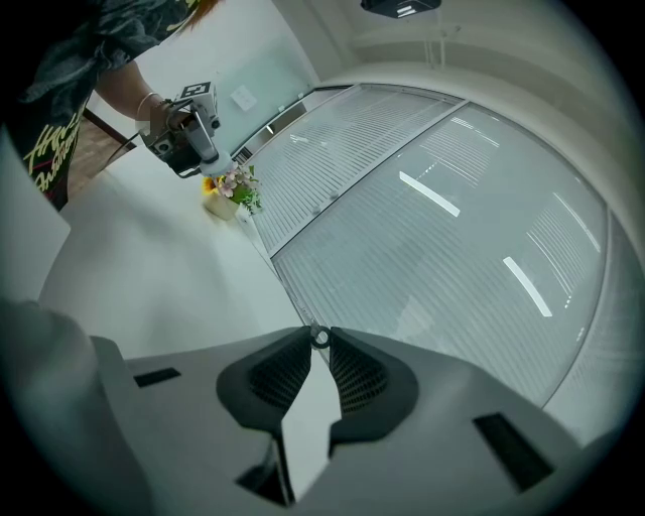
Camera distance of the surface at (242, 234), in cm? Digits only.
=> 54.3
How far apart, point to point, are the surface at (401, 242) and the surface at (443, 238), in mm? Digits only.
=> 142
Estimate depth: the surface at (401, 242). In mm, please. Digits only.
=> 464
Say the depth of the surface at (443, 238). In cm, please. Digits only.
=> 40.9
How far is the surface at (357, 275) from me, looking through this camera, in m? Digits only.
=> 0.491
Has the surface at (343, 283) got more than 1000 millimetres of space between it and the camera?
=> nope
